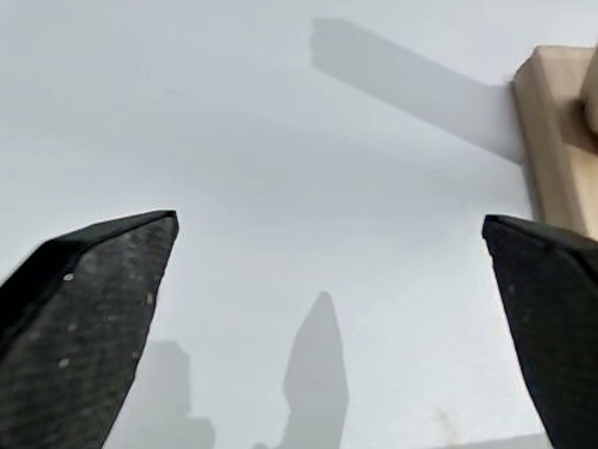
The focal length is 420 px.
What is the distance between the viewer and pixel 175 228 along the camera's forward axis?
0.329ft

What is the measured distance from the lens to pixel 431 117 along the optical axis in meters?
0.222

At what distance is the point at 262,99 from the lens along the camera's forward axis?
9.03 inches

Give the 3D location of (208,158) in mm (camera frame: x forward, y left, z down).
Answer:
(213, 44, -33)

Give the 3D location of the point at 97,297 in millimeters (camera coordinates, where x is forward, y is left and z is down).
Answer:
(71, 32, 12)

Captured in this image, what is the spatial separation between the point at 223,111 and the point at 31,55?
0.378ft

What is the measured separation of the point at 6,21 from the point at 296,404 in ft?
0.886

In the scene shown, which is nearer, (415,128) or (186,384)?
(186,384)

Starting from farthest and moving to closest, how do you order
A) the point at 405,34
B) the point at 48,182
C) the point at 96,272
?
the point at 405,34, the point at 48,182, the point at 96,272

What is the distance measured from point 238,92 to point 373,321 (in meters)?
0.141

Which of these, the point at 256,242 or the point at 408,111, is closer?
the point at 256,242

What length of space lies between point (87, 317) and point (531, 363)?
76 millimetres

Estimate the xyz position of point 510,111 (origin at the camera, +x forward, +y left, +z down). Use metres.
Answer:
(0.223, -0.115, -0.062)

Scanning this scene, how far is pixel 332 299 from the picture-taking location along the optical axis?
0.588 feet

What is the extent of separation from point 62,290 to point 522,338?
0.079 metres

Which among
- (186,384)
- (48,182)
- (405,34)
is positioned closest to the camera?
(186,384)

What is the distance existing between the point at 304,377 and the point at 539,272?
11.4 centimetres

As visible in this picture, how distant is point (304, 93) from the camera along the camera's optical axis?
0.758ft

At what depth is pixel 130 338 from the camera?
0.263 feet

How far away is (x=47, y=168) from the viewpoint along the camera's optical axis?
0.212 meters

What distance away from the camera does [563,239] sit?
0.227 ft

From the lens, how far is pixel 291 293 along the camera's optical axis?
181 millimetres

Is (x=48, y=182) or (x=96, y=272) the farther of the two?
(x=48, y=182)
